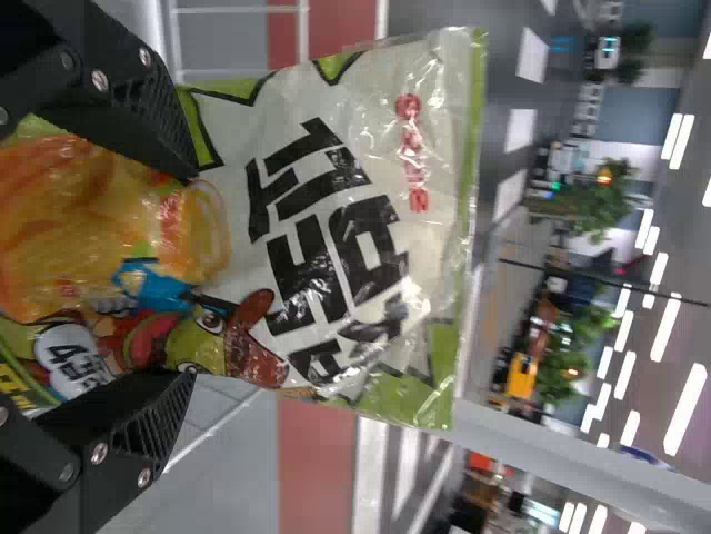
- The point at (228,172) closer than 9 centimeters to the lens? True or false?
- False
